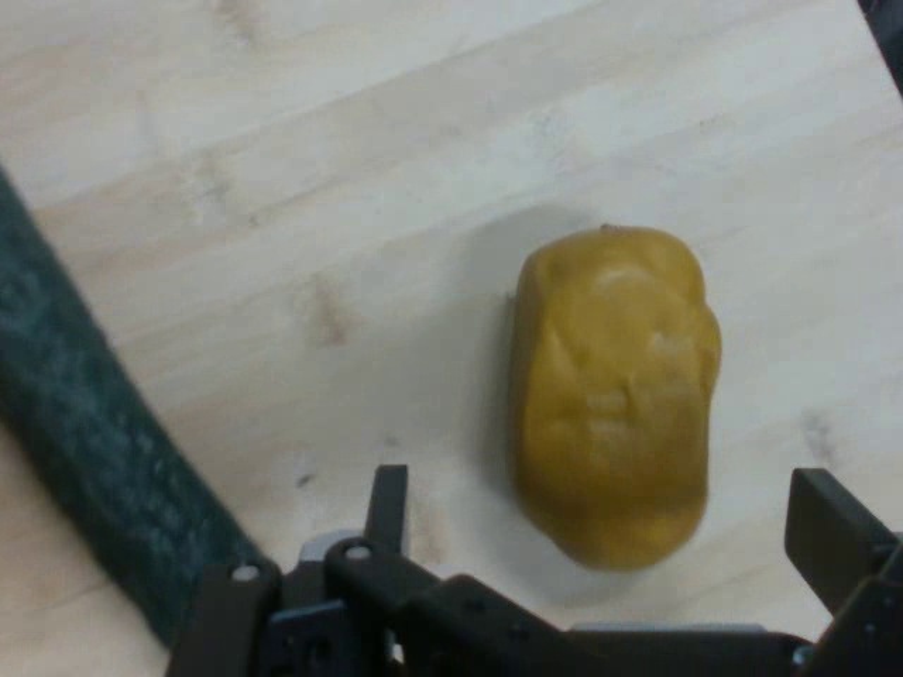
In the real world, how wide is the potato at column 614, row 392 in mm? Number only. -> 52
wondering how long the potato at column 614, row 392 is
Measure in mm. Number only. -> 93
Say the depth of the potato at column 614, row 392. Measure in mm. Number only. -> 219
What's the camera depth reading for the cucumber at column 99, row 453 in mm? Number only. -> 227
